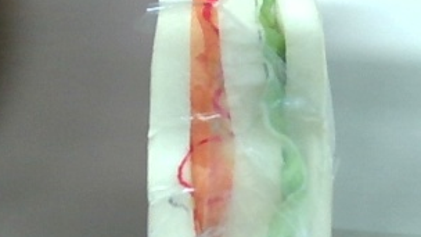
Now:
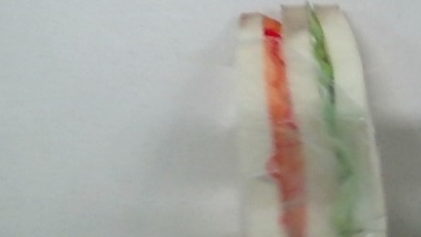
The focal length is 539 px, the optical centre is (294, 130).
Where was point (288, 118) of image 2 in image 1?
moved
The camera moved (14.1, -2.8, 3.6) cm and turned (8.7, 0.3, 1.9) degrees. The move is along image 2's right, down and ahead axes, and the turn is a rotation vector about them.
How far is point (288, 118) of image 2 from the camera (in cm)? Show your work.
Same point in image 1: it moved, so can't triangulate
Depth by eye ~ 16.7 cm
